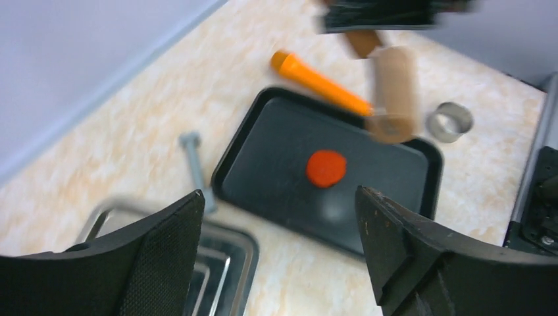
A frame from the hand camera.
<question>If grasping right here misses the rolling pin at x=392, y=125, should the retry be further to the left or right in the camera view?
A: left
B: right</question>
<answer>B</answer>
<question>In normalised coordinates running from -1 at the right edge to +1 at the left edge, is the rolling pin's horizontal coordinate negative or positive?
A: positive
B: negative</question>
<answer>B</answer>
